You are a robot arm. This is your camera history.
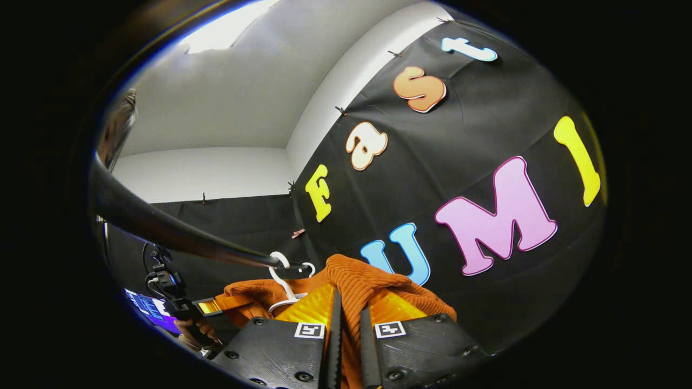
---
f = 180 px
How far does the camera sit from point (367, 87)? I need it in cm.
~71.4 centimetres

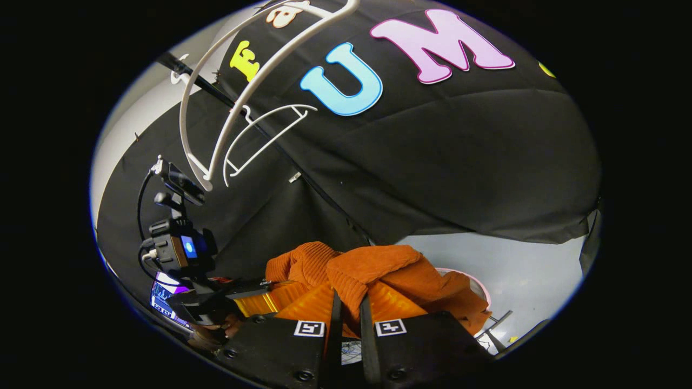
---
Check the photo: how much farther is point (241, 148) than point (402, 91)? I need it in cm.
~38.3 centimetres

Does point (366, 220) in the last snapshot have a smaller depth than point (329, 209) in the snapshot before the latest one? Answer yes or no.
no

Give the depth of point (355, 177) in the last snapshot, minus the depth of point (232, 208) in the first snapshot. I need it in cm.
-16.4 centimetres

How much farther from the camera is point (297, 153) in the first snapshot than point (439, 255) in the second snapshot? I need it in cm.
108.2 centimetres

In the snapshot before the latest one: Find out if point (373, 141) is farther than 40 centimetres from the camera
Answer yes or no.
yes

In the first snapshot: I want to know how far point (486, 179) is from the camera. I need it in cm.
~36.3 centimetres

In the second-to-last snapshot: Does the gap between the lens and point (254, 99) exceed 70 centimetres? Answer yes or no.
yes

